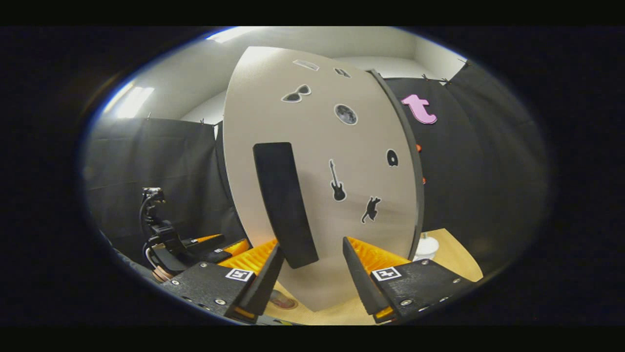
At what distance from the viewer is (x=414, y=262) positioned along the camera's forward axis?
0.221ft

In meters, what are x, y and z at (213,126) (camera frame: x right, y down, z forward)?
(-0.619, -0.431, 0.672)

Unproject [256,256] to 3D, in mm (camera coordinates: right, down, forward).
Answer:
(-47, 65, 104)

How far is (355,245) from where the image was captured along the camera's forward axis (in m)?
0.13

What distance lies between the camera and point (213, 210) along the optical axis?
25.27 inches

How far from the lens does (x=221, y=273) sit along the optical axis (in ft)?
0.21

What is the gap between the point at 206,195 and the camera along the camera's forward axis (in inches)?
23.79

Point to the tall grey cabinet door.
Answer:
[317,171]

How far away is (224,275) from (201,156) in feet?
2.50

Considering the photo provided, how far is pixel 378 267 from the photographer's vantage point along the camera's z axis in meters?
0.08

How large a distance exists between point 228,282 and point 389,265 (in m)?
0.11

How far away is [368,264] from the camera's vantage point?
0.09 meters

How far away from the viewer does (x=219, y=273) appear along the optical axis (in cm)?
6.2
